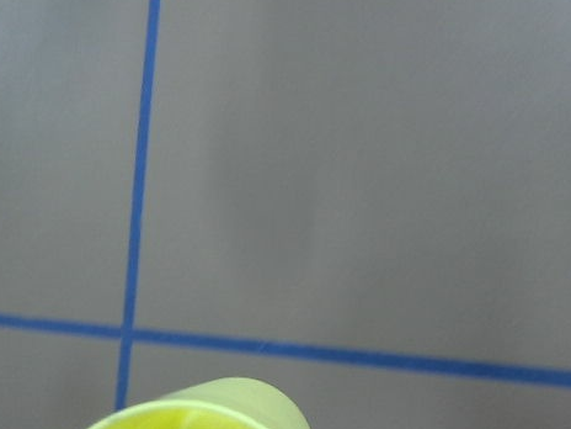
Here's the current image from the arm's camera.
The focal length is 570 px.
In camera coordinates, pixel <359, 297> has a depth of 39.7 centimetres.
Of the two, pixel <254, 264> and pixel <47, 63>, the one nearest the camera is pixel <254, 264>.
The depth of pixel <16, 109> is 52.2 centimetres.
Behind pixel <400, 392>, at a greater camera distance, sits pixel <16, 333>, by 9.8 centimetres.
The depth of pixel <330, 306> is 40.2 centimetres.
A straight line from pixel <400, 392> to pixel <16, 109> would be 41.6 centimetres long.
